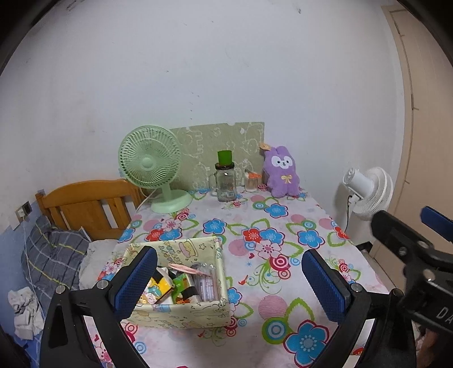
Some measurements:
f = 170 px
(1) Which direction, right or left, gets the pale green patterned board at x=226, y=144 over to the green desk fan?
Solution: left
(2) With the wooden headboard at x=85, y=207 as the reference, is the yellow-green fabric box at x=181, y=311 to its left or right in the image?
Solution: right
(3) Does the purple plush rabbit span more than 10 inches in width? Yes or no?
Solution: No.
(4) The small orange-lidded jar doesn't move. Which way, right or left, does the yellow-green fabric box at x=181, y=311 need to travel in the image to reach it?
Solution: right
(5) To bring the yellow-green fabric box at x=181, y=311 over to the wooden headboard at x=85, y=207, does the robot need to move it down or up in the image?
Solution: up
